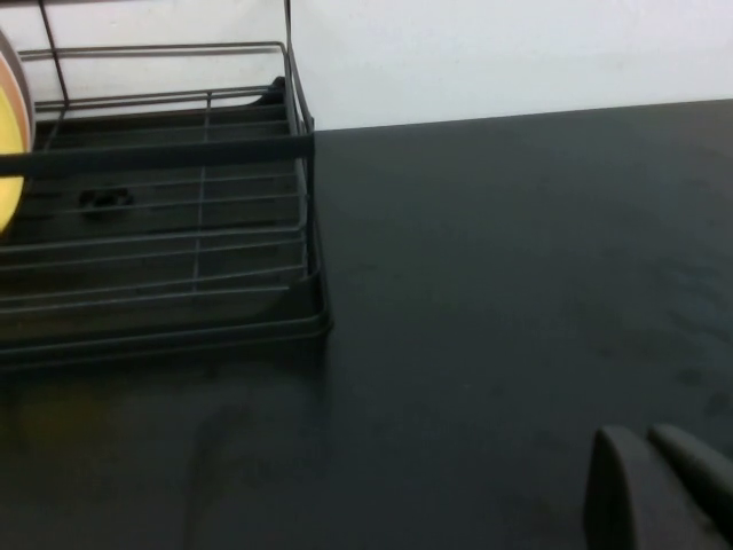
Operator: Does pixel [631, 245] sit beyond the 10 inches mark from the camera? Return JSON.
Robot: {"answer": true}
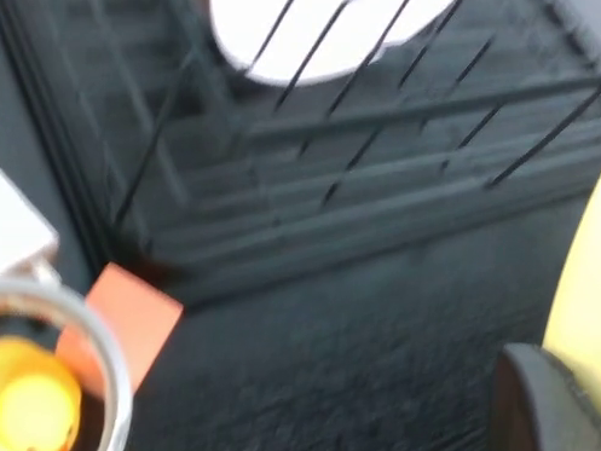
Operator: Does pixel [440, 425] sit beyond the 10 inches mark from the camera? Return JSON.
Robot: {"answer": true}
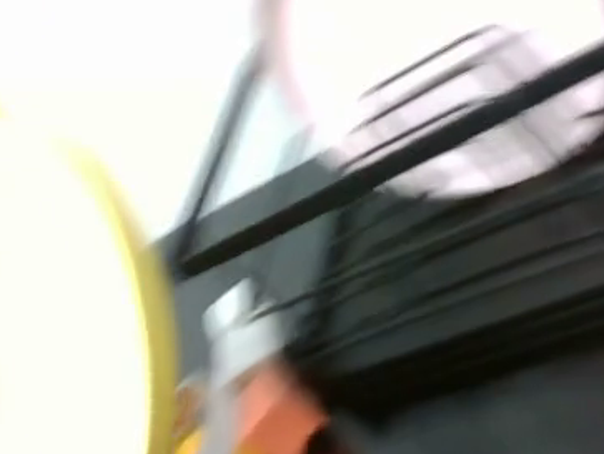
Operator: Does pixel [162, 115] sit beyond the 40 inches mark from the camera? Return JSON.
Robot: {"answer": false}
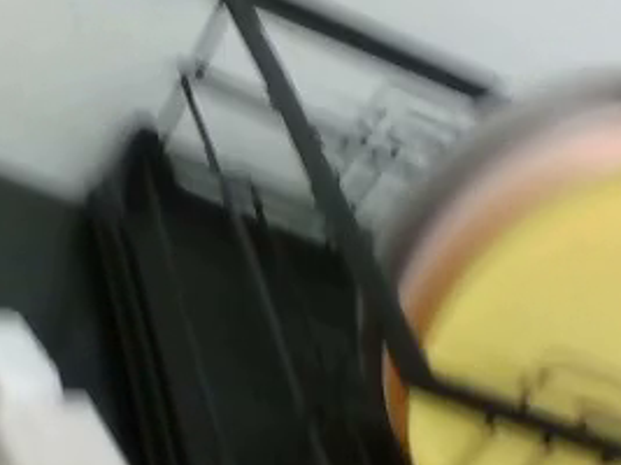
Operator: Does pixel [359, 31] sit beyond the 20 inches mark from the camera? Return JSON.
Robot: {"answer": true}
